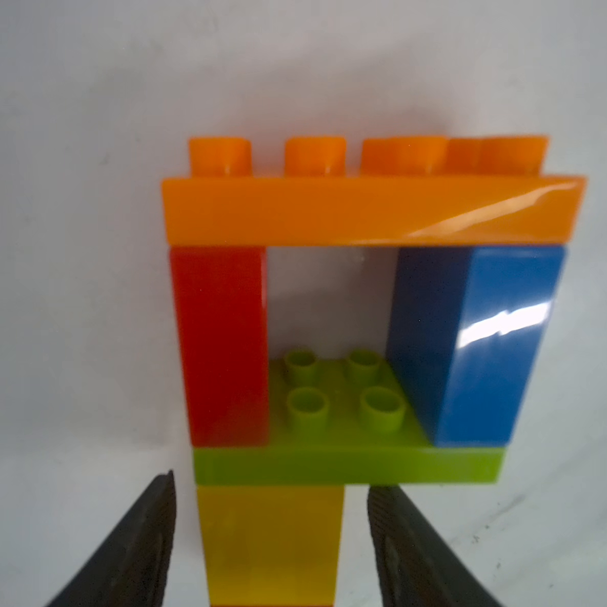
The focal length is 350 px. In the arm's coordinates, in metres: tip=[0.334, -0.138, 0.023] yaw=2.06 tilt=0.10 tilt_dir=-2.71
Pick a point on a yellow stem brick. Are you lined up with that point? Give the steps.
Yellow stem brick: at (267, 537)
Where the gripper would land: (274, 495)
Error right in the picture ≈ -0.002 m
Error up in the picture ≈ 0.007 m, after correcting for the viewing angle (in raw pixels, the point is below the landing spot)
Picture right, in the arm's axes = (cos(yaw), sin(yaw)) = (cos(2.06), sin(2.06)) = (-0.470, 0.883)
Picture up, in the arm's axes = (-sin(yaw), cos(yaw)) = (-0.883, -0.470)
Move = error right · picture right + error up · picture up = -0.002 · (-0.470, 0.883) + 0.007 · (-0.883, -0.470) = (-0.005, -0.005) m
Goal = tip + move = (0.334, -0.138) + (-0.005, -0.005) = (0.329, -0.143) m
Length of the move = √((-0.005)² + (-0.005)²) = 0.007 m
Lined up (within 0.02 m)? 0.007 < 0.02, so yes
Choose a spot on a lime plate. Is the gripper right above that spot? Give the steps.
Lime plate: at (345, 465)
Where the gripper would land: (274, 495)
Error right in the picture ≈ 0.014 m
Error up in the picture ≈ 0.028 m
Picture right, in the arm's axes = (cos(yaw), sin(yaw)) = (cos(2.06), sin(2.06)) = (-0.470, 0.883)
Picture up, in the arm's axes = (-sin(yaw), cos(yaw)) = (-0.883, -0.470)
Move = error right · picture right + error up · picture up = 0.014 · (-0.470, 0.883) + 0.028 · (-0.883, -0.470) = (-0.031, -0.001) m
Goal = tip + move = (0.334, -0.138) + (-0.031, -0.001) = (0.303, -0.139) m
Length of the move = √((-0.031)² + (-0.001)²) = 0.031 m
Lined up (within 0.02 m)? 0.031 ≥ 0.02, so no
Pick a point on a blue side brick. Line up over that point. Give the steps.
Blue side brick: at (489, 345)
Where the gripper would land: (274, 495)
Error right in the picture ≈ 0.038 m
Error up in the picture ≈ 0.052 m
Picture right, in the arm's axes = (cos(yaw), sin(yaw)) = (cos(2.06), sin(2.06)) = (-0.470, 0.883)
Picture up, in the arm's axes = (-sin(yaw), cos(yaw)) = (-0.883, -0.470)
Move = error right · picture right + error up · picture up = 0.038 · (-0.470, 0.883) + 0.052 · (-0.883, -0.470) = (-0.064, 0.009) m
Goal = tip + move = (0.334, -0.138) + (-0.064, 0.009) = (0.270, -0.129) m
Length of the move = √((-0.064)² + 0.009²) = 0.065 m
Lined up already (within 0.02 m)? 0.065 ≥ 0.02, so no
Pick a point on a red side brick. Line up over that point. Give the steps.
Red side brick: at (221, 345)
Where the gripper would land: (274, 495)
Error right in the picture ≈ -0.009 m
Error up in the picture ≈ 0.053 m
Picture right, in the arm's axes = (cos(yaw), sin(yaw)) = (cos(2.06), sin(2.06)) = (-0.470, 0.883)
Picture up, in the arm's axes = (-sin(yaw), cos(yaw)) = (-0.883, -0.470)
Move = error right · picture right + error up · picture up = -0.009 · (-0.470, 0.883) + 0.053 · (-0.883, -0.470) = (-0.043, -0.033) m
Goal = tip + move = (0.334, -0.138) + (-0.043, -0.033) = (0.291, -0.171) m
Length of the move = √((-0.043)² + (-0.033)²) = 0.054 m
Lined up already (within 0.02 m)? 0.054 ≥ 0.02, so no
